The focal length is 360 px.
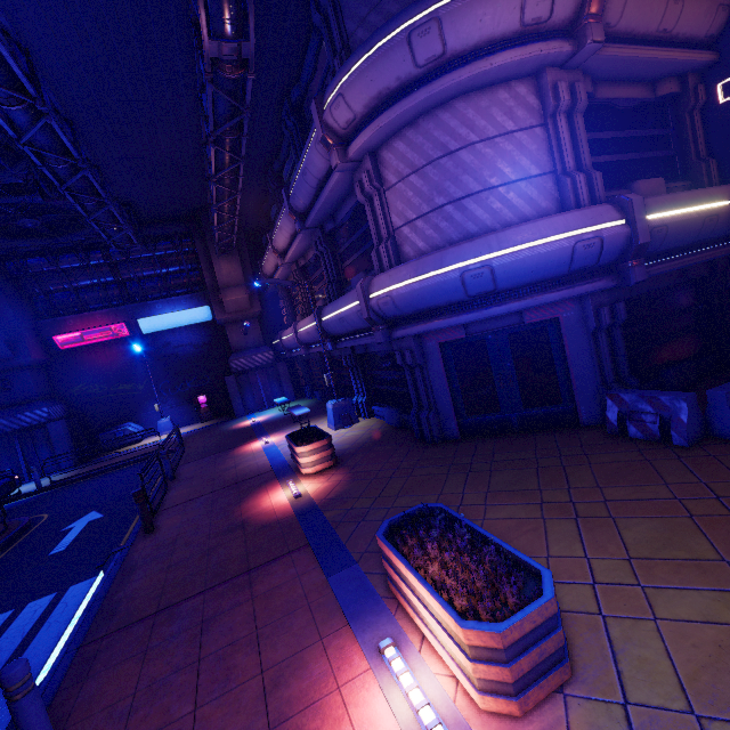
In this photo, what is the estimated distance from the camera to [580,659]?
3.34m

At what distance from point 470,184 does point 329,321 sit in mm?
6654

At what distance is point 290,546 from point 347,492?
1957mm

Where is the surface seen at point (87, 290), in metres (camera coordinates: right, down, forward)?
(-17.58, -4.73, 23.11)

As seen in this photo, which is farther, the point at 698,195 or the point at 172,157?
the point at 172,157

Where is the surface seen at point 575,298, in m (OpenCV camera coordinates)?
(4.68, -1.48, 8.11)

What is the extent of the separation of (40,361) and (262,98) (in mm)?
19749

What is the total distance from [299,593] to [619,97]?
41.1 ft

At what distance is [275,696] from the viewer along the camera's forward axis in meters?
3.74

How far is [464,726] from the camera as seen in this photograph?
3.03 meters

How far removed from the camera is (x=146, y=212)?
20.2m

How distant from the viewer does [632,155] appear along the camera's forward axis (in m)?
9.05

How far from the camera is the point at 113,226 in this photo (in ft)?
49.2

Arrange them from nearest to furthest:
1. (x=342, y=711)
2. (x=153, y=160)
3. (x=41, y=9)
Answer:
(x=342, y=711), (x=41, y=9), (x=153, y=160)

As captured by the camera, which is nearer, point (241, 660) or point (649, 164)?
point (241, 660)

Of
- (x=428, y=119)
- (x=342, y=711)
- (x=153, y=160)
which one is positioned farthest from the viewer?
(x=153, y=160)

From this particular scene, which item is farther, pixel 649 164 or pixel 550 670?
pixel 649 164

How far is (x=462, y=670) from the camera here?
129 inches

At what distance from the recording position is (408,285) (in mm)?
8203

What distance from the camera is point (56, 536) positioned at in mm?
10664

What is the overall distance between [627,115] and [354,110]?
22.5 feet

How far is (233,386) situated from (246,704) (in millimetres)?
21135

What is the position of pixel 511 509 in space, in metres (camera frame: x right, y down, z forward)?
(2.39, 2.35, 5.95)
